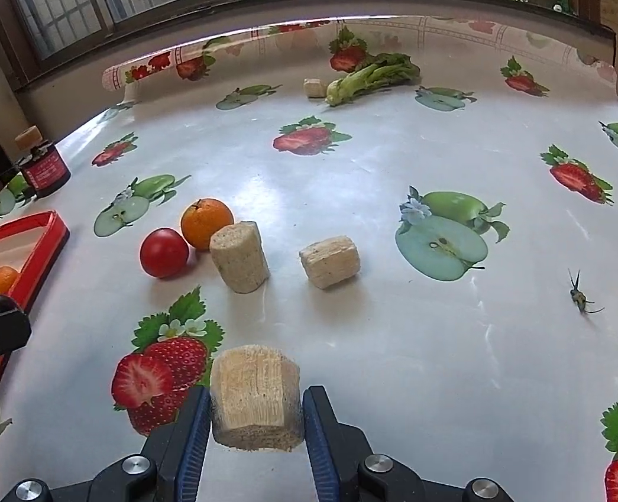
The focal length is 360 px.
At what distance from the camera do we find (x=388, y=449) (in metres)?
0.135

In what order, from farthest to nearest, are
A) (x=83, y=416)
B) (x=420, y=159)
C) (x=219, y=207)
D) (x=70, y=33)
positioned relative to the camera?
(x=70, y=33) > (x=420, y=159) > (x=219, y=207) > (x=83, y=416)

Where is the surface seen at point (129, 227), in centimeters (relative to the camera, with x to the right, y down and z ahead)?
(-14.9, -2.3, 28.0)

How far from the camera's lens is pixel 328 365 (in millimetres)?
169

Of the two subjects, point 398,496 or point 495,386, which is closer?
point 398,496

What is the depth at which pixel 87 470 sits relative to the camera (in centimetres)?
13.2

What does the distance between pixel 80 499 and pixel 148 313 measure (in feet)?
0.528

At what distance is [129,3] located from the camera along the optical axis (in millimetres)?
1308

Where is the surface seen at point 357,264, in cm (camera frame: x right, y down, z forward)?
(2.6, 0.7, 19.7)

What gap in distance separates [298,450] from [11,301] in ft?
0.523

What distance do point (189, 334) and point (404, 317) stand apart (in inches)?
4.63

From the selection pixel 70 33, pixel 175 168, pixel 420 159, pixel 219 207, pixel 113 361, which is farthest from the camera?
pixel 70 33

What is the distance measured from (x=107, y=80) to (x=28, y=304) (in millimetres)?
457

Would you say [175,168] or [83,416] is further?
[175,168]

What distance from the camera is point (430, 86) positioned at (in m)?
0.435

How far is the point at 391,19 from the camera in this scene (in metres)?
0.454

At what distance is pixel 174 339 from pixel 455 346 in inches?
5.95

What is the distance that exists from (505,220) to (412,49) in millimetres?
380

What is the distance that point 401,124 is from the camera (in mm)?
348

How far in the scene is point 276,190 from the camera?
283 mm

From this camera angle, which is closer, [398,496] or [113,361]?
[398,496]

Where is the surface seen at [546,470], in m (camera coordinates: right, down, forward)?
(0.111, 0.089, 0.114)

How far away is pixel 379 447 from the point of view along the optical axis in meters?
0.136
